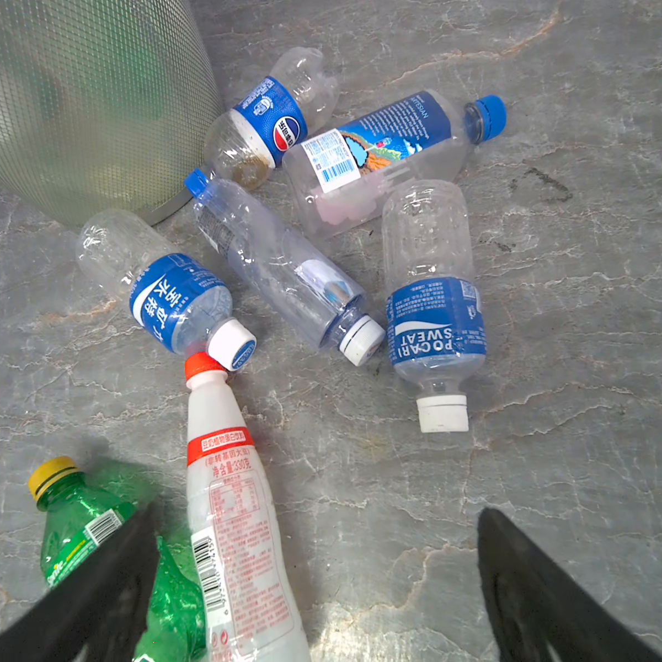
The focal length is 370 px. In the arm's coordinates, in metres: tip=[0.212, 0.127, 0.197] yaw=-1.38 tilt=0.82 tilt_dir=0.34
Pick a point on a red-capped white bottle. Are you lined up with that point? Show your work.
Red-capped white bottle: at (252, 612)
Spot straight below the gripper: (351, 485)
Error right in the picture ~ -0.054 m
Error up in the picture ~ -0.058 m
Picture right, in the arm's axes = (cos(yaw), sin(yaw)) = (cos(-1.38), sin(-1.38)) = (0.190, -0.982)
Picture up, in the arm's axes = (-sin(yaw), cos(yaw)) = (0.982, 0.190)
Move = error right * picture right + error up * picture up = -0.054 * (0.190, -0.982) + (-0.058) * (0.982, 0.190) = (-0.067, 0.042) m
Goal = tip + move = (0.212, 0.127) + (-0.067, 0.042) = (0.145, 0.169) m
Length of the move = sqrt((-0.067)**2 + 0.042**2) = 0.079 m
Lined up (within 0.02 m)? 0.079 >= 0.02, so no
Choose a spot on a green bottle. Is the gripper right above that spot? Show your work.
Green bottle: at (87, 513)
Spot straight below the gripper: (351, 485)
Error right in the picture ~ -0.170 m
Error up in the picture ~ -0.014 m
Picture right, in the arm's axes = (cos(yaw), sin(yaw)) = (cos(-1.38), sin(-1.38)) = (0.190, -0.982)
Picture up, in the arm's axes = (-sin(yaw), cos(yaw)) = (0.982, 0.190)
Move = error right * picture right + error up * picture up = -0.170 * (0.190, -0.982) + (-0.014) * (0.982, 0.190) = (-0.046, 0.164) m
Goal = tip + move = (0.212, 0.127) + (-0.046, 0.164) = (0.166, 0.291) m
Length of the move = sqrt((-0.046)**2 + 0.164**2) = 0.170 m
Lined up (within 0.02 m)? 0.170 >= 0.02, so no
